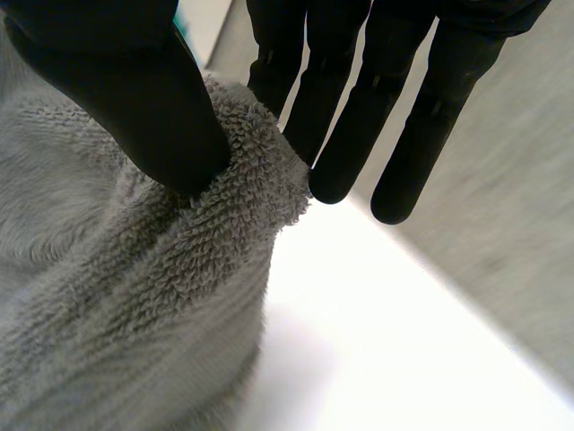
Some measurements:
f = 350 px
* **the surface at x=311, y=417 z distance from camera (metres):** 0.249
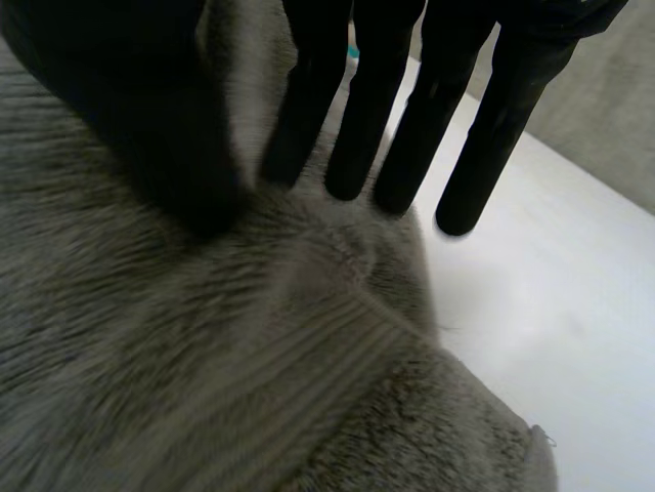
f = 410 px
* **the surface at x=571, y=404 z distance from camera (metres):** 0.172
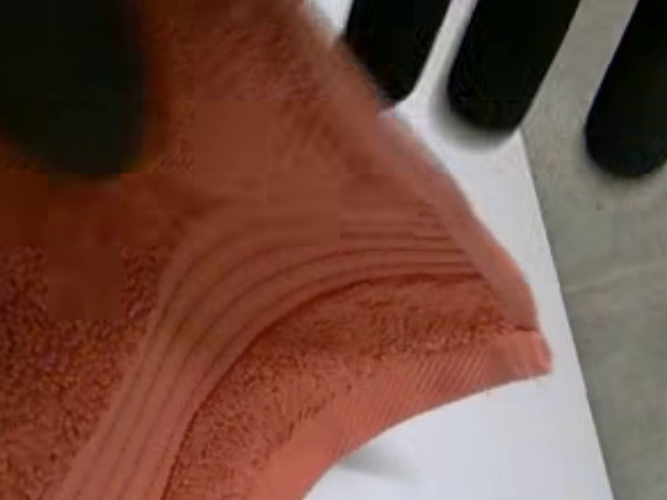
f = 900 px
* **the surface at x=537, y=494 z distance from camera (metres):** 0.402
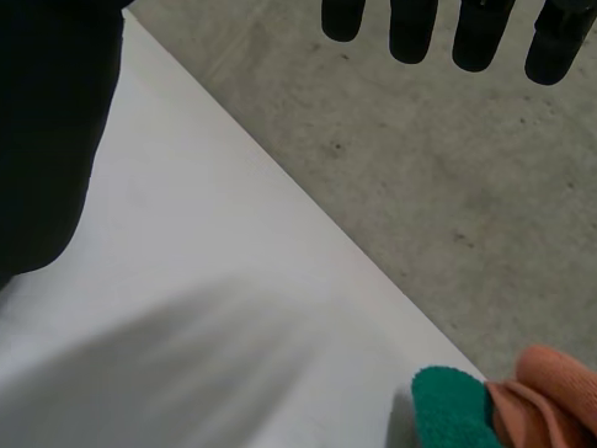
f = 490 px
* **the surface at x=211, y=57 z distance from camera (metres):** 0.702
